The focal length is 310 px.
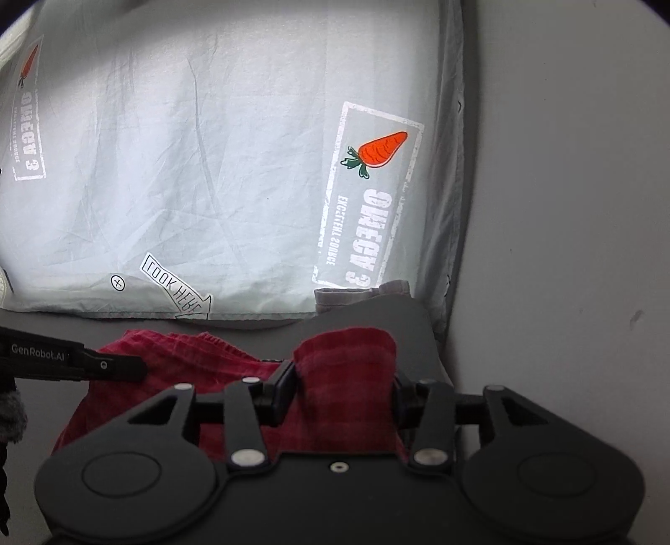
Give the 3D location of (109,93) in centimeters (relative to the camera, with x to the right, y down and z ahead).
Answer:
(-27.3, -23.2, 23.2)

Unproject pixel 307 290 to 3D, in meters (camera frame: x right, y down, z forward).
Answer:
(-0.044, -0.001, 0.400)

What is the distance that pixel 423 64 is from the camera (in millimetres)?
238

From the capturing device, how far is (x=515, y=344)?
175 millimetres

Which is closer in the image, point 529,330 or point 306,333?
point 529,330

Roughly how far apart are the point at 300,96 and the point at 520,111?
0.206m

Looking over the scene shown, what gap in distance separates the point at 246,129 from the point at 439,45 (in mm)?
214

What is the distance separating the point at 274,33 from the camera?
0.221 m

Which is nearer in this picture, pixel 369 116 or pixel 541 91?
pixel 541 91

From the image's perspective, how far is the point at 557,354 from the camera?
128 mm

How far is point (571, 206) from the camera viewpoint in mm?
117

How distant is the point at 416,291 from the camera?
35.8 cm

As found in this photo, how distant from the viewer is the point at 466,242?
272 mm

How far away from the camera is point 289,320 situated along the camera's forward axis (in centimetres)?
40.0

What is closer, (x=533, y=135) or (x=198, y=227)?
(x=533, y=135)

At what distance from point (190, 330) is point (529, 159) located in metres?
0.428

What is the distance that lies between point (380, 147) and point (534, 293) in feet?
0.704
